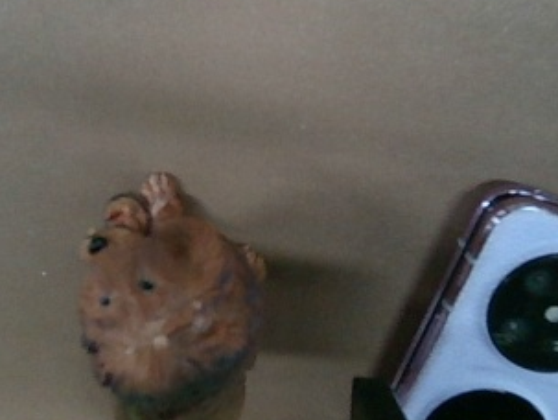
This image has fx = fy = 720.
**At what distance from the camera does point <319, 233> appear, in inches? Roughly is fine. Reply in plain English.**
The z-distance from the camera to point <319, 233> is 7in.

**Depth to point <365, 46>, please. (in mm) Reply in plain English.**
Point <365, 46> sits 165mm from the camera.

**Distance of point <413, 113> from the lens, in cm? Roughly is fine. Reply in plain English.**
The depth of point <413, 113> is 17cm.

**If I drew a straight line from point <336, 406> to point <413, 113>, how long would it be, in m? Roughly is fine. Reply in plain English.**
Point <336, 406> and point <413, 113> sit about 0.08m from each other.

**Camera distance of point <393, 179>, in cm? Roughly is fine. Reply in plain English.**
Measured from the camera, point <393, 179> is 18cm away.

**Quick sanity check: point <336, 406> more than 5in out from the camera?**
Yes

